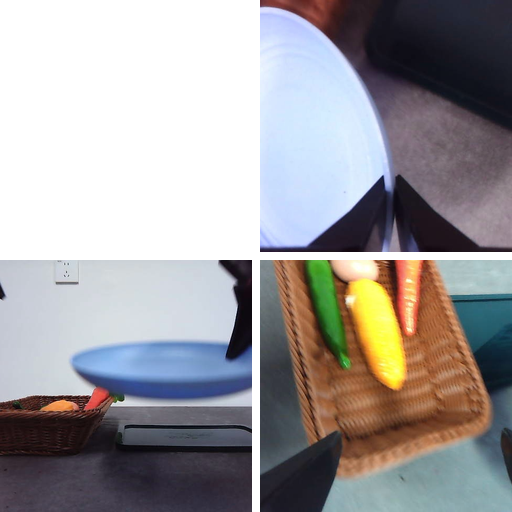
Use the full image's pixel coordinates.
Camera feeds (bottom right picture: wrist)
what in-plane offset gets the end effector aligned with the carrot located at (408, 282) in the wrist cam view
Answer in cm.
I'd say 1.9 cm to the left and 6.3 cm up.
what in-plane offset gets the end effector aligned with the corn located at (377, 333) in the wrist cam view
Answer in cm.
I'd say 5.2 cm to the left and 1.0 cm up.
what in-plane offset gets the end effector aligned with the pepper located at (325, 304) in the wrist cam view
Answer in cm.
I'd say 11.3 cm to the left and 3.9 cm up.
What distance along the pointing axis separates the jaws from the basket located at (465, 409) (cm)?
About 17.9 cm along the axis.
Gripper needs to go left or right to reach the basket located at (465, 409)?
That's right.
